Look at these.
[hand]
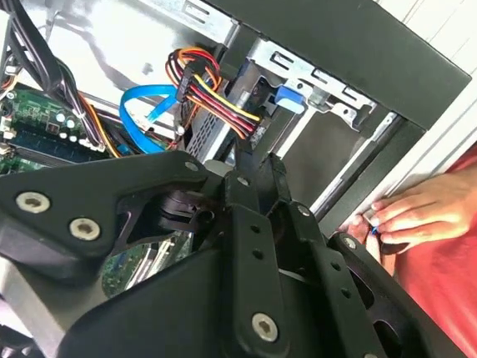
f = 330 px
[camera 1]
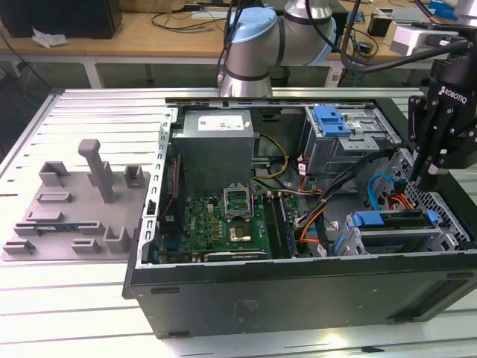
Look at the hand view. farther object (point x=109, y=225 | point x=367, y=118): point x=367, y=118
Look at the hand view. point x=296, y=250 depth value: 4.3 inches
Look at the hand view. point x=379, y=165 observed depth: 8.3 inches
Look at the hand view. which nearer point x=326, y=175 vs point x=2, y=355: point x=326, y=175
